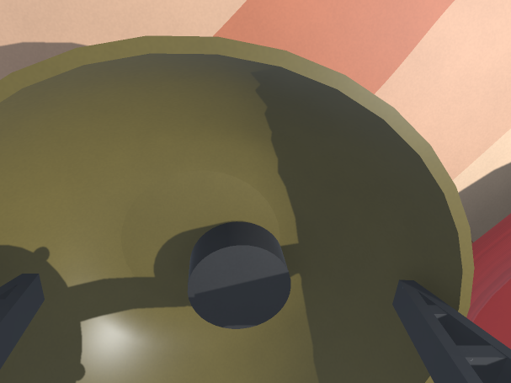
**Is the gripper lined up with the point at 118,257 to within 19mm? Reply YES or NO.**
NO

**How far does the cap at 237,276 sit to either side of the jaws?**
4mm to the right.

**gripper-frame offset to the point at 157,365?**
It's 27mm to the left, 50mm down and 15mm forward.

